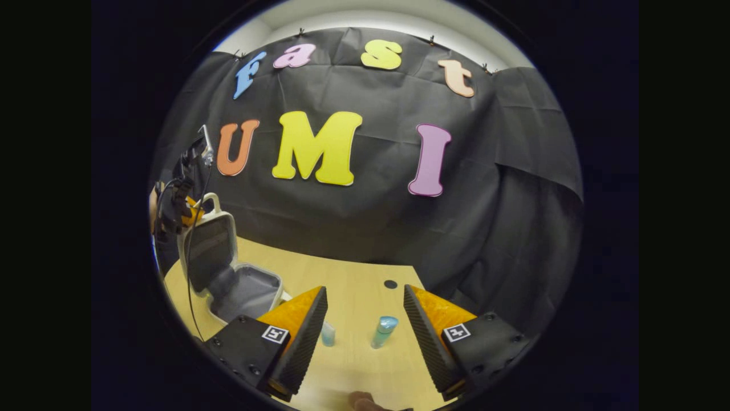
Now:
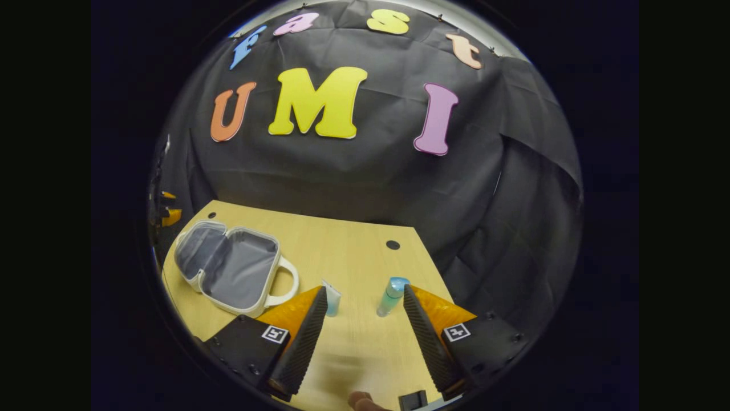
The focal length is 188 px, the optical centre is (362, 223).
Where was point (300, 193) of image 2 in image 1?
[302, 234]
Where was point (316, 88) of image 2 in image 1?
[315, 134]
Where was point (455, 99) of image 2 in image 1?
[448, 137]
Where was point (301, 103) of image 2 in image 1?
[302, 148]
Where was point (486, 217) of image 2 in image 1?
[485, 251]
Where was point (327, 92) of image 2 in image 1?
[325, 139]
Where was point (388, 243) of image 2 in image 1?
[385, 283]
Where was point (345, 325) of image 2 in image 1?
[340, 354]
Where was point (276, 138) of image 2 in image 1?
[280, 181]
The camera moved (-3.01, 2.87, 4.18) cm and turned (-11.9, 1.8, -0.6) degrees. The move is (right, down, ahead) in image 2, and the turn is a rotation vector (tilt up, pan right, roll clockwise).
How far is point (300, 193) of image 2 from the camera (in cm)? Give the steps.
In image 1: (302, 234)
Lens distortion: small
Corrected for the turn = (302, 234) rotated by (11.9, -1.8, 0.6) degrees = (295, 194)
Disparity in x = 295 − 300 = -5 px, too small to triangulate
Depth by eye ≈ 74.5 cm
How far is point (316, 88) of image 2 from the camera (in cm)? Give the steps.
In image 1: (315, 134)
Lens distortion: too large to triangulate
Depth by eye ≈ 51.2 cm
